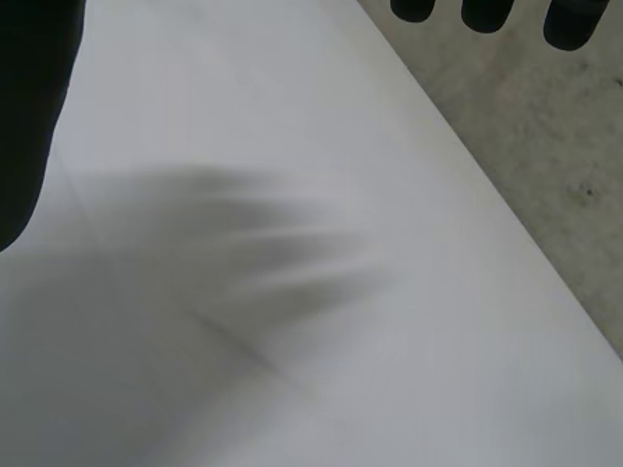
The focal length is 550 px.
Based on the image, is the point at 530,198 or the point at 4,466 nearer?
the point at 4,466

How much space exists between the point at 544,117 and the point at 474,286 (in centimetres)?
31.3

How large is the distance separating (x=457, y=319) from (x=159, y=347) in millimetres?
212

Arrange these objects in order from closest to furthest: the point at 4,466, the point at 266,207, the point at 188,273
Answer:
the point at 4,466 → the point at 188,273 → the point at 266,207

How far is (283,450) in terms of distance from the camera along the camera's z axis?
18.0 centimetres

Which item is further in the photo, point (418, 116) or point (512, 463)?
point (418, 116)

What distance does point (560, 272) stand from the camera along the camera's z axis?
60.7 centimetres

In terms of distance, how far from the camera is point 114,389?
152mm

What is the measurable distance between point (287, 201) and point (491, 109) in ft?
1.468

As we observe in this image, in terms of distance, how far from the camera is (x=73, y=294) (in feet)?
0.528

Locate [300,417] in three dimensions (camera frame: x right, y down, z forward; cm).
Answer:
(-0.4, 6.4, 19.5)

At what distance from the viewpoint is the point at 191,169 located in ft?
0.774

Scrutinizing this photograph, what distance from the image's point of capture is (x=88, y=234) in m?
0.177

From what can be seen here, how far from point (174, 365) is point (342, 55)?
39.7 centimetres

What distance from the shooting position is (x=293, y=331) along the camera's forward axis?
221mm

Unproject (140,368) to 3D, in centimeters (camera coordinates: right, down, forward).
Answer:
(-5.0, 3.9, 16.2)

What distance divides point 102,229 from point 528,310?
364 mm

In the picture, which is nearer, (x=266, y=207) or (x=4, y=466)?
(x=4, y=466)

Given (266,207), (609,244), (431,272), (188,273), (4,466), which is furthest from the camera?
(609,244)

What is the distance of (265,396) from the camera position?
189mm

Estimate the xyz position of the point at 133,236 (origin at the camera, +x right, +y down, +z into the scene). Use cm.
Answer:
(-6.2, 0.1, 19.1)

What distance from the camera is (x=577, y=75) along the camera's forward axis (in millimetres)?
586

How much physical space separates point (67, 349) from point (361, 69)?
0.436m
